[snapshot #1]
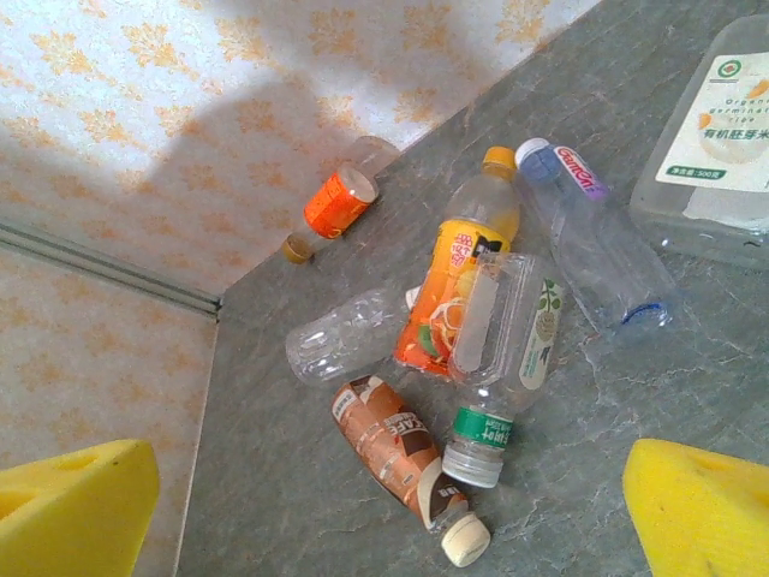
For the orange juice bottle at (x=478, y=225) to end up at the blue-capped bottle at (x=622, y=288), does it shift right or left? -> Right
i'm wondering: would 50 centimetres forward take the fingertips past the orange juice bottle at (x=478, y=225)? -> Yes
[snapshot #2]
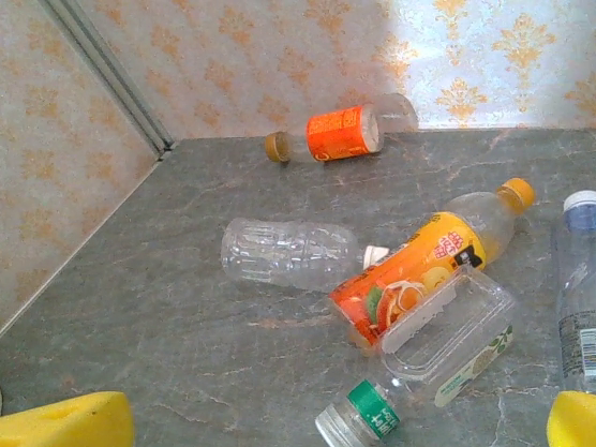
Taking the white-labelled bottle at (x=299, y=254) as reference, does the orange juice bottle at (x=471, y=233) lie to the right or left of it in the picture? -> Right
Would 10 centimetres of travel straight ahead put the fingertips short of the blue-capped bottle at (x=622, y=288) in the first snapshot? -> Yes
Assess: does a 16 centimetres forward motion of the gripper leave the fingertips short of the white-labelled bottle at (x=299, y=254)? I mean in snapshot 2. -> Yes
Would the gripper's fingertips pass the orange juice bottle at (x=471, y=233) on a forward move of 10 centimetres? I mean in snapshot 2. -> No
